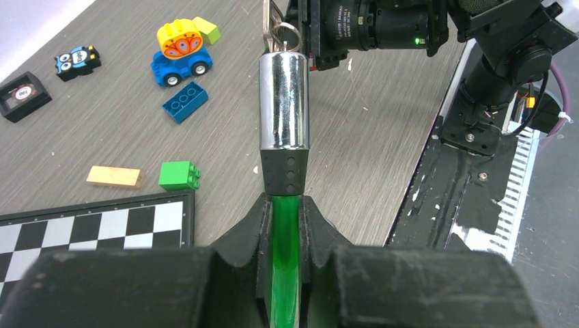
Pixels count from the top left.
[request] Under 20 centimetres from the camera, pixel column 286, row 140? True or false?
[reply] true
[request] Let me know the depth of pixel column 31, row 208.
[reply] ~41.1 centimetres
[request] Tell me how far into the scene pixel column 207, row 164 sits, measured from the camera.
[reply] ~41.8 centimetres
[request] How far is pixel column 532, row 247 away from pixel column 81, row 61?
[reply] ~71.6 centimetres
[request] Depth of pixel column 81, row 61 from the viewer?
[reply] ~50.7 centimetres
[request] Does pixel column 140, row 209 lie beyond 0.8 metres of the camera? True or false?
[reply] false
